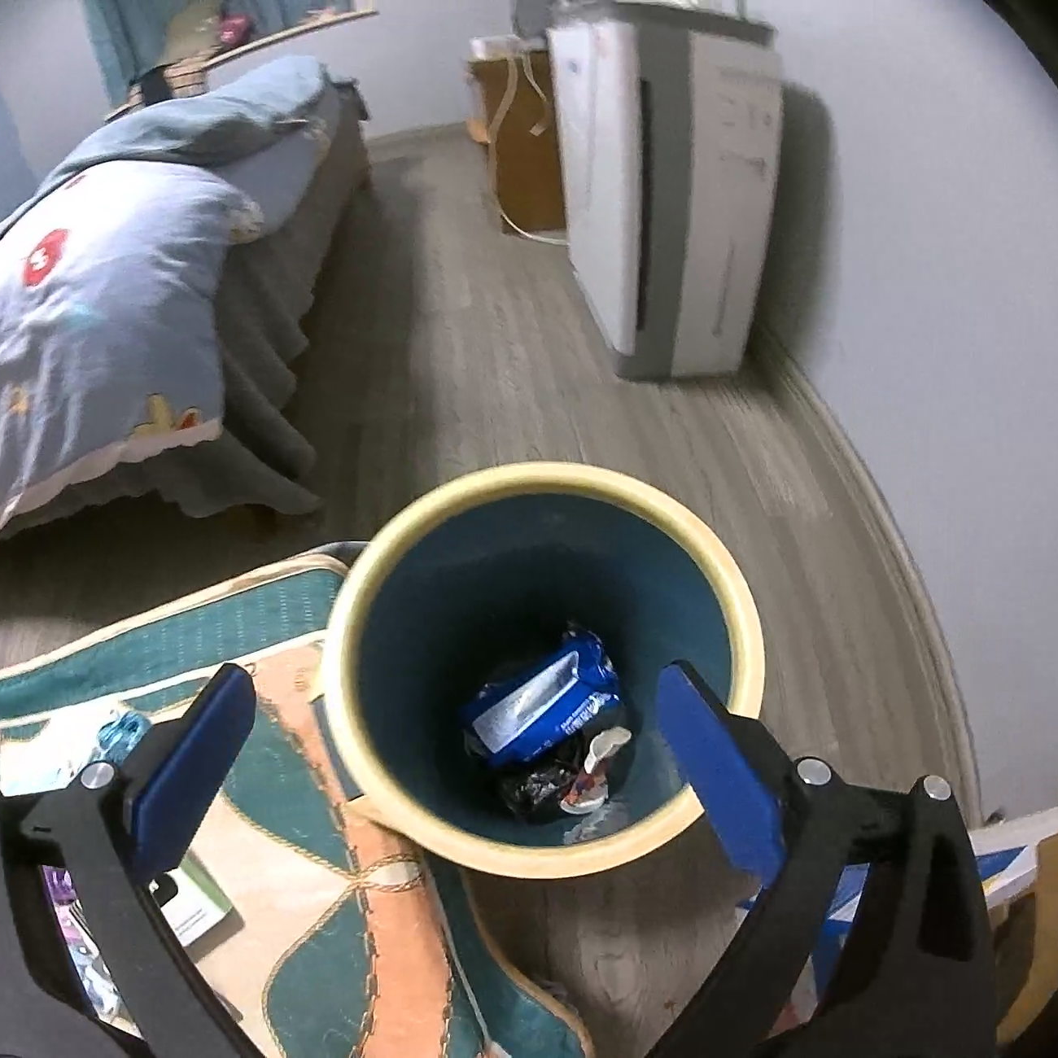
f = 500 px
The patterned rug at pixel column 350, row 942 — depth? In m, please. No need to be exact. 0.21 m.
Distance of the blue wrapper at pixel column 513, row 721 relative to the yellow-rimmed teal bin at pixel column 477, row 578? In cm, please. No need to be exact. 14 cm.
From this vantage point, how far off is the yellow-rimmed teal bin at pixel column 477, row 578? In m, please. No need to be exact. 0.40 m.
